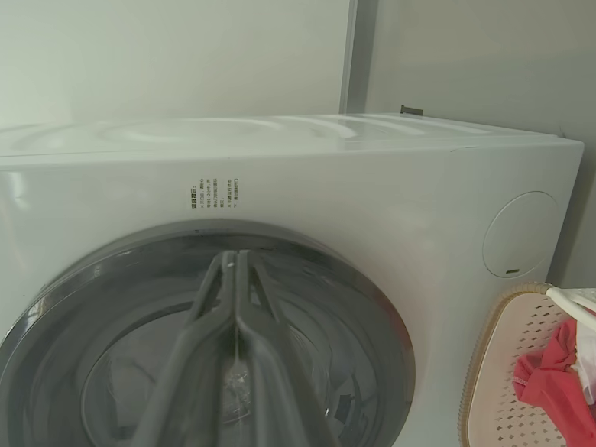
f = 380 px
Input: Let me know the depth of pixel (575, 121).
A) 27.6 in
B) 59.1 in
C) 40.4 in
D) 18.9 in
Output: D
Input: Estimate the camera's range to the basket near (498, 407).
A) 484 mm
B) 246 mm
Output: A
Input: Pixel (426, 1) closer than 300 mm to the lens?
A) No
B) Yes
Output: A
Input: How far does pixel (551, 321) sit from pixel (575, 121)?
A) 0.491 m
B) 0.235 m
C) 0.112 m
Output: B
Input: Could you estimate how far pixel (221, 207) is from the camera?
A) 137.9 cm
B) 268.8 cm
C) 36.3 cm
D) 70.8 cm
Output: C
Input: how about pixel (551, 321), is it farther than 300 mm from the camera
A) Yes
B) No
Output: A
